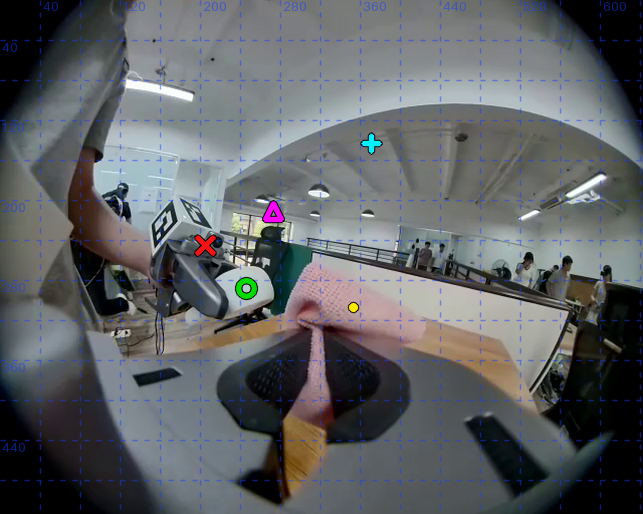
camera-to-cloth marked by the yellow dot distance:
10 cm
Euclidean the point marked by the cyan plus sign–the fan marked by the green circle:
419 cm
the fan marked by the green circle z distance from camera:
15 cm
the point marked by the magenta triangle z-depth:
580 cm
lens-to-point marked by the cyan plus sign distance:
307 cm
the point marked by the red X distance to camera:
18 cm
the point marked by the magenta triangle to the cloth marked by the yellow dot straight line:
628 cm
